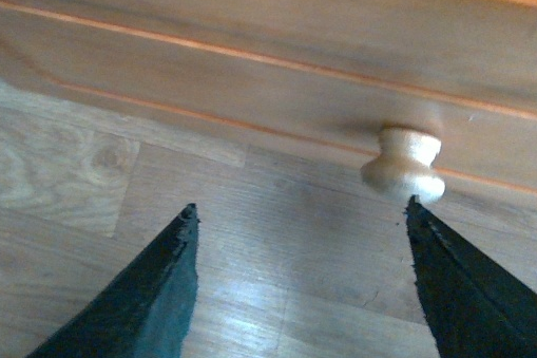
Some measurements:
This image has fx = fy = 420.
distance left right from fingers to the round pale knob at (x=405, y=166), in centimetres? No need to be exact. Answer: 3 centimetres to the right, approximately.
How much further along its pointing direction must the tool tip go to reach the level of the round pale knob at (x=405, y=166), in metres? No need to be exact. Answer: The round pale knob at (x=405, y=166): 0.02 metres.
